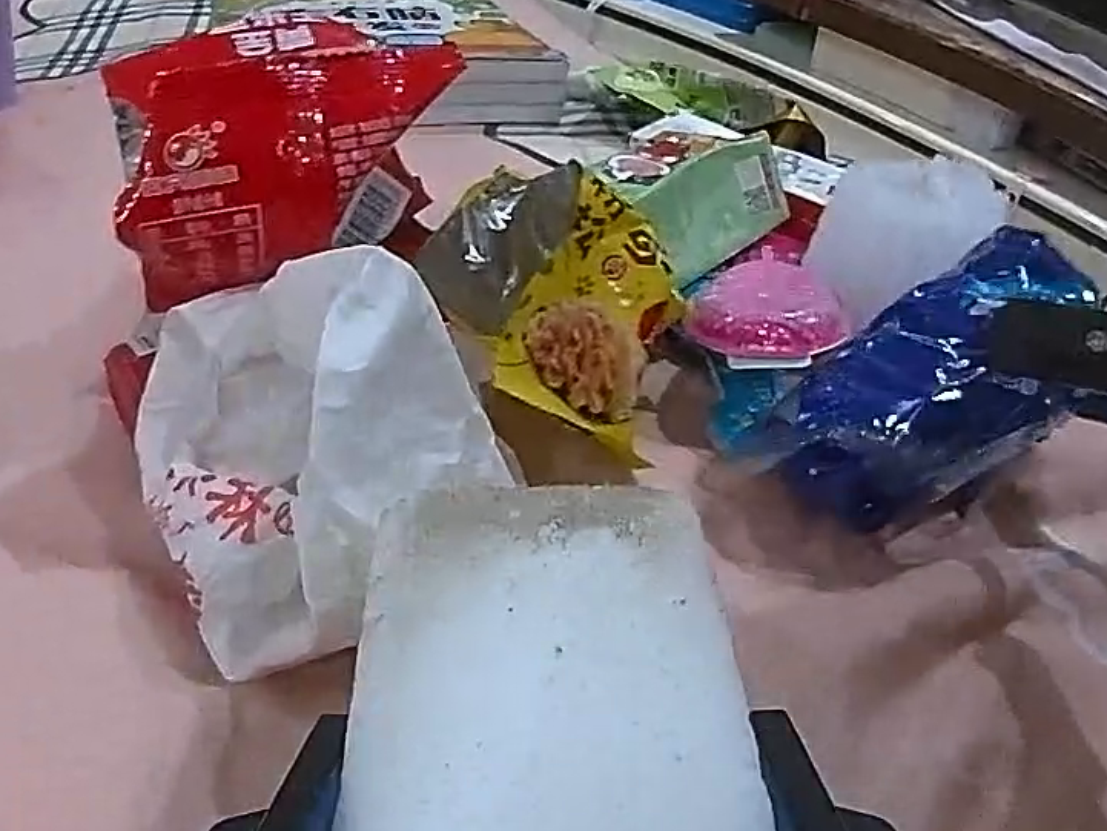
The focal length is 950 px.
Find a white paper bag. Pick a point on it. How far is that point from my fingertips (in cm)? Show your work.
Where the fingertips would meet: pixel (541, 742), depth: about 13.1 cm
White paper bag: pixel (313, 438), depth: about 15.0 cm
Ahead = object depth - fingertip depth = 15.0 - 13.1 = 1.9 cm
Right of the fingertips: about -3.7 cm
Down from the fingertips: about -4.4 cm
Straight-line distance = sqrt(ahead^2 + right^2 + down^2) = sqrt(1.9^2 + (-3.7)^2 + (-4.4)^2) = 6.1 cm
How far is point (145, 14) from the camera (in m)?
0.502
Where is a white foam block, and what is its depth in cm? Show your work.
Position in the image: (542, 715)
Edges: (343, 769), (762, 773)
Span in pixels = sqrt((762 - 343)^2 + (773 - 769)^2) = 419 px
Real span: about 4.8 cm
Depth = focal length * real span / span in pixels = 950 * 4.8 / 419 = 10.9 cm
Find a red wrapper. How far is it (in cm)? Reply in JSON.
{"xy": [269, 160], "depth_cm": 17.9}
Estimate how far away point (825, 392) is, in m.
0.211
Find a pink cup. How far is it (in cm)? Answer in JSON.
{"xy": [765, 317], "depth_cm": 24.1}
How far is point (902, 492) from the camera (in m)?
0.214
